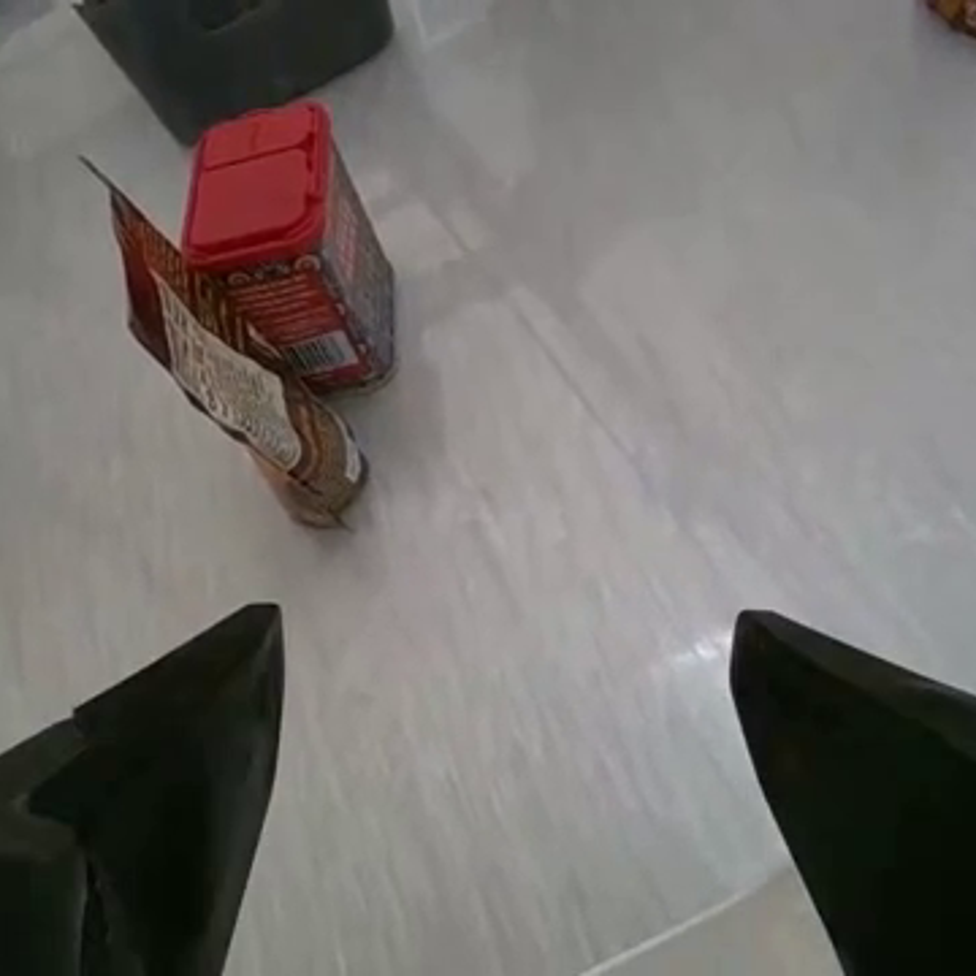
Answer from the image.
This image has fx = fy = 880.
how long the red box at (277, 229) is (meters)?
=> Approximately 0.097 m
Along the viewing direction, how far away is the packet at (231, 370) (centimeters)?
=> Approximately 25.8 cm
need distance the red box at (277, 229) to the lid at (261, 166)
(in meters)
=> Approximately 0.030 m
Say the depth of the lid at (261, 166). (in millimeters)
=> Approximately 279 mm
